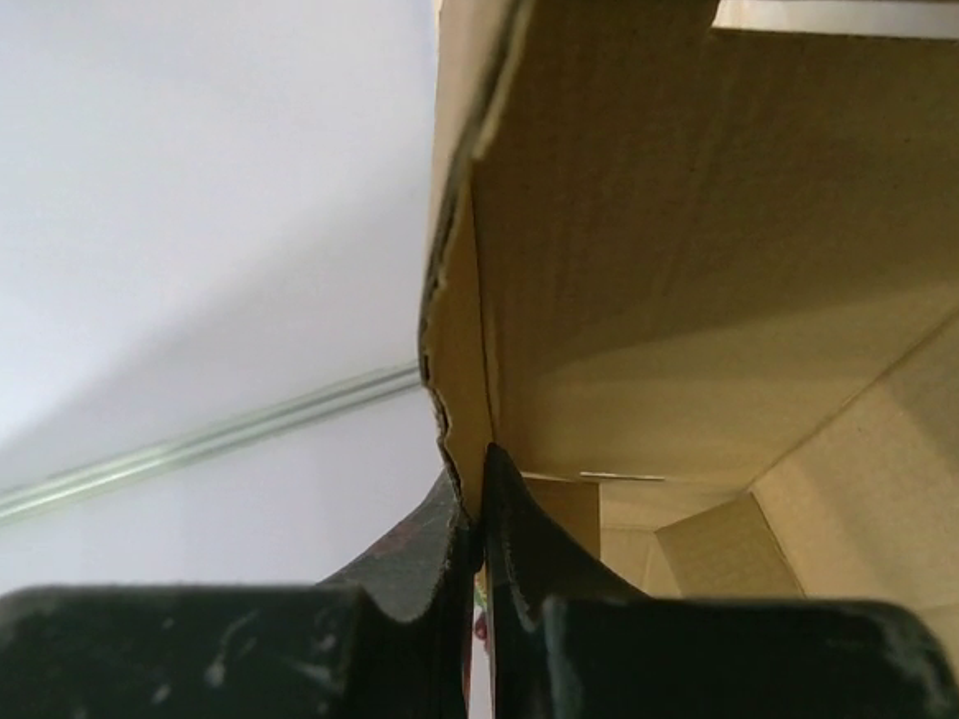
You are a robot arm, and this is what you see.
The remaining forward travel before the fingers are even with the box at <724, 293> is 15 mm.
